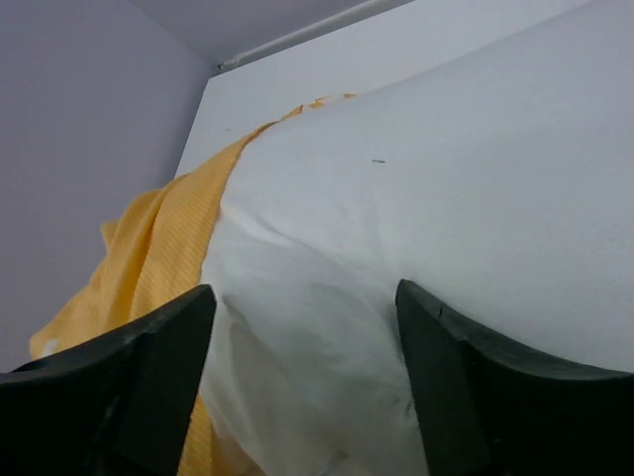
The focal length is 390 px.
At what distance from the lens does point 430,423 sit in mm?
110

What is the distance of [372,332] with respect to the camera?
144 mm

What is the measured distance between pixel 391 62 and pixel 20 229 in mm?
579

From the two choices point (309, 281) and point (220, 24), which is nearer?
point (309, 281)

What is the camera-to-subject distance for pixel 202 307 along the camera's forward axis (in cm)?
13.4

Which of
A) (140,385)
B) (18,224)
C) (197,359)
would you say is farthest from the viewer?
(18,224)

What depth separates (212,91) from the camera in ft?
2.445

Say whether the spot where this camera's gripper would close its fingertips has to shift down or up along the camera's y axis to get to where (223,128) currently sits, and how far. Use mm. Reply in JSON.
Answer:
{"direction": "up", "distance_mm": 209}

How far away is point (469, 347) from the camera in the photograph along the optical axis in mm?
85

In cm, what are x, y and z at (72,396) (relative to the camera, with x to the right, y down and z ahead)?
(-4.1, 2.6, 6.6)

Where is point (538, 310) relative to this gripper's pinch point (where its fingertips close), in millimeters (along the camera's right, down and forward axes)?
(94, 9, 6)

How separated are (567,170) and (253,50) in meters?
0.655

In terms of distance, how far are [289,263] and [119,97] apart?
2.176 feet

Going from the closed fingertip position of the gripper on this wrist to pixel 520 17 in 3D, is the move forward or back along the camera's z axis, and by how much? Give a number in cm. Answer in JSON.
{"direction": "forward", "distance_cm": 22.6}

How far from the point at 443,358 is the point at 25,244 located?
2.241ft

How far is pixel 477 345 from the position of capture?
86 millimetres

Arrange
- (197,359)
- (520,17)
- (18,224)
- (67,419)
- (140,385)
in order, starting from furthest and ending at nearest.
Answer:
1. (18,224)
2. (520,17)
3. (197,359)
4. (140,385)
5. (67,419)

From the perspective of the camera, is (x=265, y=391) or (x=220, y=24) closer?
(x=265, y=391)

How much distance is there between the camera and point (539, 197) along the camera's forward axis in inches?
6.77

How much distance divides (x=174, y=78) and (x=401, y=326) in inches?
29.57

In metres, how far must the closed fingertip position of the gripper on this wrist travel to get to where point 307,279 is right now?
0.007

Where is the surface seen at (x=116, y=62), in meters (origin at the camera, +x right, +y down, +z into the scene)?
(-0.341, -0.302, 0.668)

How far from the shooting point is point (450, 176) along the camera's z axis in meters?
0.175

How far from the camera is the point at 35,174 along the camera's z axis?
59.5 centimetres

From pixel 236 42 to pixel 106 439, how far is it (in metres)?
0.746

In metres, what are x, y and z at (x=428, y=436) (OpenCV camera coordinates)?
(0.032, 0.057, 0.112)
